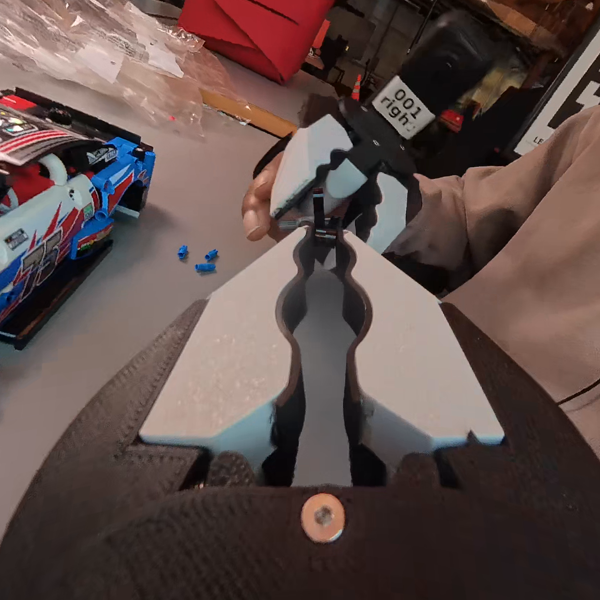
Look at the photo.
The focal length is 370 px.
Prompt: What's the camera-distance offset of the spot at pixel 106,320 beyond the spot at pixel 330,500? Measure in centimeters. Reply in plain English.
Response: It's 16.3 cm farther away.

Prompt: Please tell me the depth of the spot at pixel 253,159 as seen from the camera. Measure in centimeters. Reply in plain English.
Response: The camera is 50.9 cm from the spot at pixel 253,159.

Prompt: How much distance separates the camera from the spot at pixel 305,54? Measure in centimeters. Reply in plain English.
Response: 92.8 cm or so.

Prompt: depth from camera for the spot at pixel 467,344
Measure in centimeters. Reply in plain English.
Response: Around 8.2 cm.

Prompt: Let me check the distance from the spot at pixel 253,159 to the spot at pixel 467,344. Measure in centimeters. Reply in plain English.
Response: roughly 48.8 cm

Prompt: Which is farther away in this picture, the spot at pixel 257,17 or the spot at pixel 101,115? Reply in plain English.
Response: The spot at pixel 257,17 is deeper.

